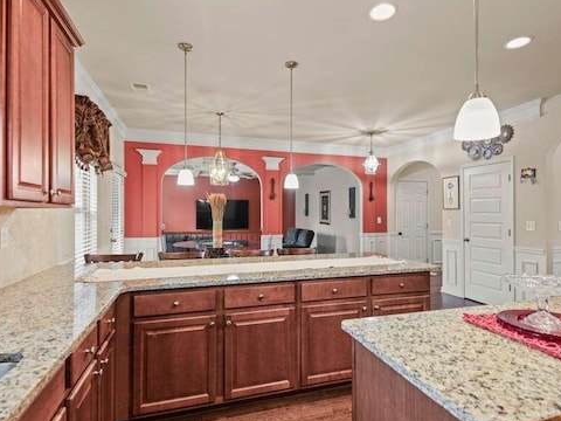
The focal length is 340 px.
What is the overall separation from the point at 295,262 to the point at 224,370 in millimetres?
1041

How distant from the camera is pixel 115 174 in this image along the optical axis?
4.84m

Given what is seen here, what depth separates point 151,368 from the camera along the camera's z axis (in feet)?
7.02

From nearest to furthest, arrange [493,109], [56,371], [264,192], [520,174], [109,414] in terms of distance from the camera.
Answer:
[56,371]
[493,109]
[109,414]
[520,174]
[264,192]

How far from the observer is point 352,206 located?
7969 millimetres

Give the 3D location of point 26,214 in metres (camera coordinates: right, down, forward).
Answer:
(-1.59, 0.03, 2.24)

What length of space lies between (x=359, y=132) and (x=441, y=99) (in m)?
1.72

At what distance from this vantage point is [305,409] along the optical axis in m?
2.37

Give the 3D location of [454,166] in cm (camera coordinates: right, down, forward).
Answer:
(274, -69, 529)

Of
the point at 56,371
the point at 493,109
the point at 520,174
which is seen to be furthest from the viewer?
the point at 520,174

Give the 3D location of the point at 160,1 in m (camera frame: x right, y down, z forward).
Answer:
(-0.76, -1.34, 2.24)

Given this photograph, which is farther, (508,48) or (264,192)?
(264,192)

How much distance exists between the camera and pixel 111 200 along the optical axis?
4613 mm

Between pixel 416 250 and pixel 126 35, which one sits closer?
pixel 126 35

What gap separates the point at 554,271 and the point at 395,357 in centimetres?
421

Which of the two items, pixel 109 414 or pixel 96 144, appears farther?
pixel 96 144

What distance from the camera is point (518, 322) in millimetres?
1331

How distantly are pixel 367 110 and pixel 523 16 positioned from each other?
2.23 m

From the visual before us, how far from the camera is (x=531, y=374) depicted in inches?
37.5

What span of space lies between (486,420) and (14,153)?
1759 millimetres

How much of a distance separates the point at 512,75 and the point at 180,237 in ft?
27.3

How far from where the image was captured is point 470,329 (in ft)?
4.40

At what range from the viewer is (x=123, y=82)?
3636mm
